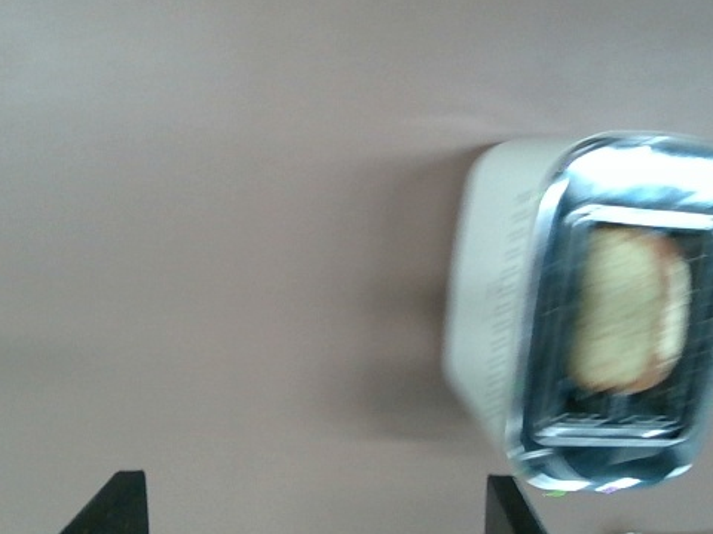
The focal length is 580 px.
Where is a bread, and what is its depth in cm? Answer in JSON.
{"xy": [633, 309], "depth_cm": 38.1}
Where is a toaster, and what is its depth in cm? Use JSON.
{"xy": [489, 306], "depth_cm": 44.4}
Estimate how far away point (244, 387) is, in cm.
54.5
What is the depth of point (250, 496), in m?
0.568
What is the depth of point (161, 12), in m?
0.471
